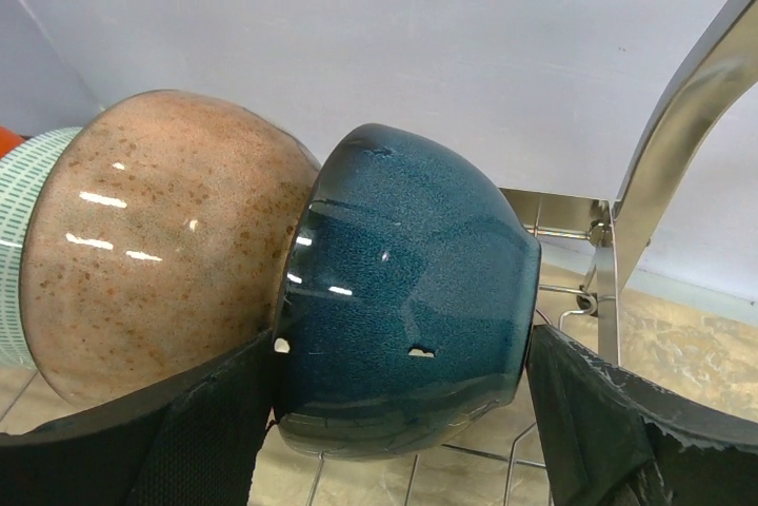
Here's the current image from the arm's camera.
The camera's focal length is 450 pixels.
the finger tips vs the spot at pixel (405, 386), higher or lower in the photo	higher
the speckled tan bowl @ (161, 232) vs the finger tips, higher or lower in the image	higher
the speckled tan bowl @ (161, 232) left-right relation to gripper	left
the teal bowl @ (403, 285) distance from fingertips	3.6 cm
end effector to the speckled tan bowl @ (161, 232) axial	0.9 cm
